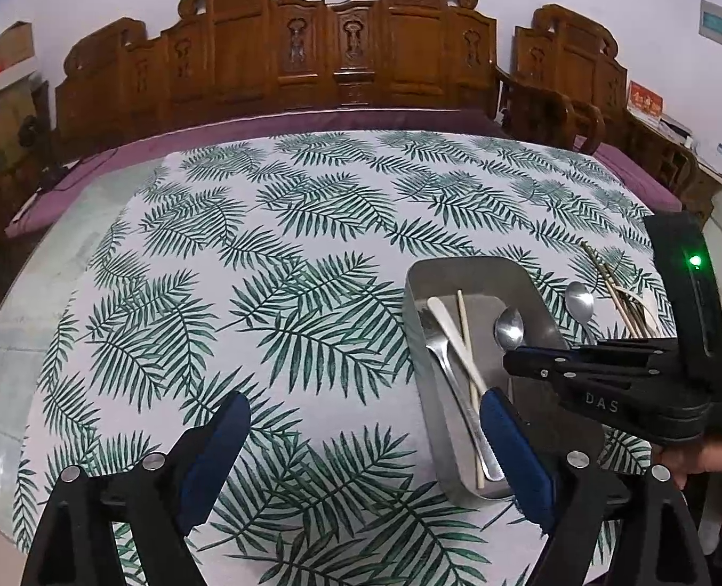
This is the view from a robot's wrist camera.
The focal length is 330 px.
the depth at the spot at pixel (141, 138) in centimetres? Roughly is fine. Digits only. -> 112
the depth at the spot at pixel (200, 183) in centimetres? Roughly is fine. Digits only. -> 51
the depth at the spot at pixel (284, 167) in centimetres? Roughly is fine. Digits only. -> 53
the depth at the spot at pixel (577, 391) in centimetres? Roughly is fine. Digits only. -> 13
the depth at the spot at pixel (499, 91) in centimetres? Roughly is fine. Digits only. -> 108
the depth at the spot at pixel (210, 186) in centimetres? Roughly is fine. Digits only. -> 50
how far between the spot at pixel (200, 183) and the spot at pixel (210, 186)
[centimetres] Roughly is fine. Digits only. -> 3
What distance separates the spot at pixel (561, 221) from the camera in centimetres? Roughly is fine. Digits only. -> 45
